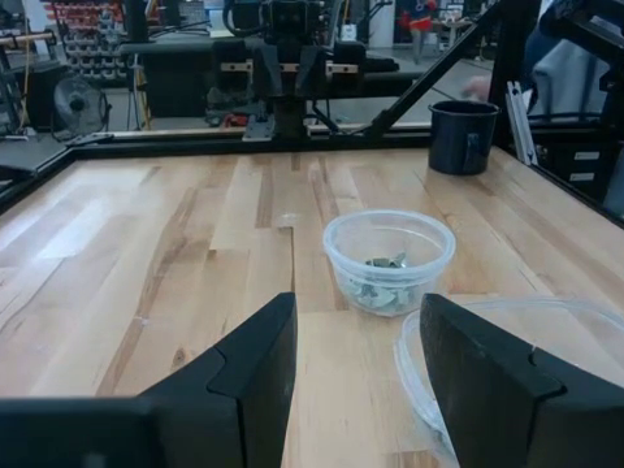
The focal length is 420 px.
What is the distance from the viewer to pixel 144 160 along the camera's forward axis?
687mm

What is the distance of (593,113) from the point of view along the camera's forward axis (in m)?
0.798

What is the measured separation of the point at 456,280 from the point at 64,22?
158.38 inches

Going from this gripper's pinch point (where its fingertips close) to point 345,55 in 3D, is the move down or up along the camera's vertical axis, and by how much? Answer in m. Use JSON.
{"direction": "up", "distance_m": 0.251}

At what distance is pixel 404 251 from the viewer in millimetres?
400

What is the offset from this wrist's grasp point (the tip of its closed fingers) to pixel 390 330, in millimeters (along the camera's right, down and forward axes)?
(49, 56, 219)

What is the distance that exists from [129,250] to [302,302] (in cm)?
20.3

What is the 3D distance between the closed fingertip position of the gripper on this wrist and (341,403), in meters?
0.183

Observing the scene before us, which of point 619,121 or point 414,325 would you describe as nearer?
point 414,325

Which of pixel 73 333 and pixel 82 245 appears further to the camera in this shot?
pixel 82 245

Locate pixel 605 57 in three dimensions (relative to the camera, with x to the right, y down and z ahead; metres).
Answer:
(0.531, -0.319, 0.745)

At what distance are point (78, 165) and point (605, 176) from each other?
93.9 cm

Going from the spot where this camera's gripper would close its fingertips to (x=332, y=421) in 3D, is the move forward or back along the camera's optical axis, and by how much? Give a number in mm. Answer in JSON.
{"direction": "forward", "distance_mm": 148}

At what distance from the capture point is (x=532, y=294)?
36.1cm

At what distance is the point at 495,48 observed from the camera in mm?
680

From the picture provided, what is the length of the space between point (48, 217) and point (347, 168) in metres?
0.402

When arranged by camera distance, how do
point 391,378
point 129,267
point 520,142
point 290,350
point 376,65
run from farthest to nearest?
point 376,65, point 520,142, point 129,267, point 391,378, point 290,350

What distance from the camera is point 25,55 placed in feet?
11.027

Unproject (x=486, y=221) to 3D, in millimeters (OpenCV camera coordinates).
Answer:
(204, -14, 484)

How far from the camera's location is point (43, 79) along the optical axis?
317.9cm

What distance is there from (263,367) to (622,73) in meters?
0.900

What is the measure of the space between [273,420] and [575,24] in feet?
3.266

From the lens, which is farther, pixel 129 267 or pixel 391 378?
pixel 129 267

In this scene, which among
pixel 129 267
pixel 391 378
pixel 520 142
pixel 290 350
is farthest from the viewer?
pixel 520 142

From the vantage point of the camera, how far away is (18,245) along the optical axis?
1.489 ft

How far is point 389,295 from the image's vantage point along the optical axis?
34.0 cm

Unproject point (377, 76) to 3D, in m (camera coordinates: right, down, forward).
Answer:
(0.159, -0.380, 1.013)
